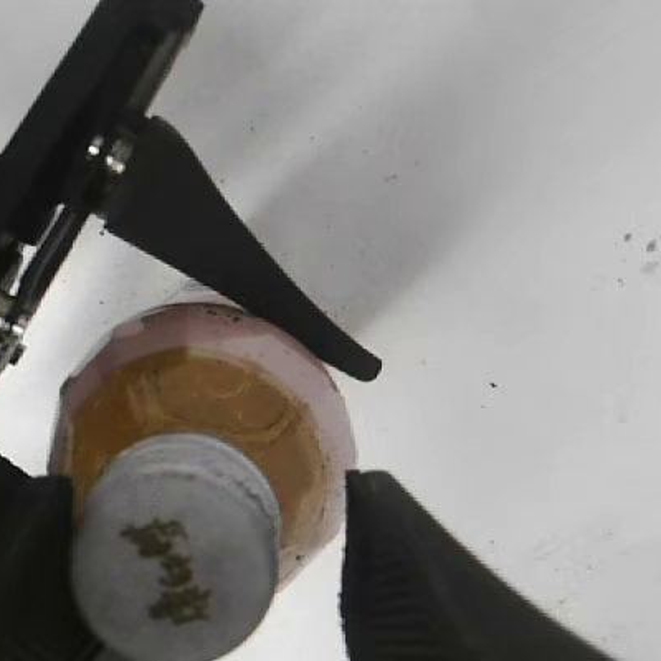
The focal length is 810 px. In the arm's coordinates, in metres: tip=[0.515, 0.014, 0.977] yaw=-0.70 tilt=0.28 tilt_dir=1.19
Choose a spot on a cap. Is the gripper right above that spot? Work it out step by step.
Cap: pixel (174, 552)
Spot straight below the gripper: (212, 536)
Gap right in the image ≈ -0.004 m
Gap up in the image ≈ 0.003 m
Image right, in the arm's axes = (cos(yaw), sin(yaw)) = (cos(-0.70), sin(-0.70)) = (0.765, -0.644)
Image up, in the arm's axes = (-sin(yaw), cos(yaw)) = (0.644, 0.765)
Move = gap right · image right + gap up · image up = -0.004 · (0.765, -0.644) + 0.003 · (0.644, 0.765) = (-0.001, 0.005) m
Target = tip + move = (0.515, 0.014) + (-0.001, 0.005) = (0.514, 0.019) m
Distance to move = √((-0.001)² + 0.005²) = 0.005 m
Lined up (within 0.02 m)? 0.005 < 0.02, so yes
